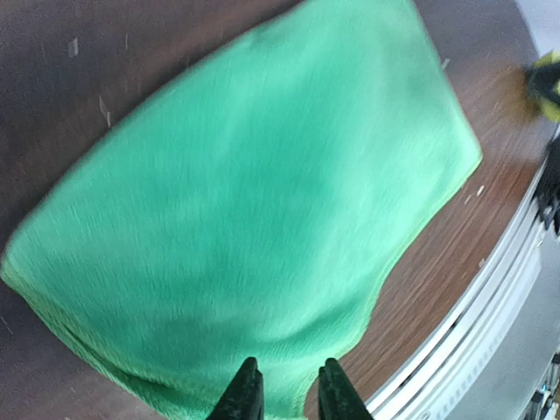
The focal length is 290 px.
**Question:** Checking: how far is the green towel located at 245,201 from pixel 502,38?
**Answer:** 39.6 centimetres or so.

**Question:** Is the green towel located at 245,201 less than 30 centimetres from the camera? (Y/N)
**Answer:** Y.

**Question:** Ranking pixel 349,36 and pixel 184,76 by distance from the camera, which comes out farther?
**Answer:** The more distant is pixel 349,36.

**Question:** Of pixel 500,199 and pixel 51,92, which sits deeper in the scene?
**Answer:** Pixel 500,199 is farther.

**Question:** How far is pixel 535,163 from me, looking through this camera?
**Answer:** Roughly 29.6 centimetres.

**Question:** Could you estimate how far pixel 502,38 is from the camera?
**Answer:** Pixel 502,38 sits about 26.1 centimetres away.

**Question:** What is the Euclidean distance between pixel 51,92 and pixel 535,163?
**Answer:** I'd say 48.8 centimetres.

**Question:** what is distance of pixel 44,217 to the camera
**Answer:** It's 9.6 centimetres away.

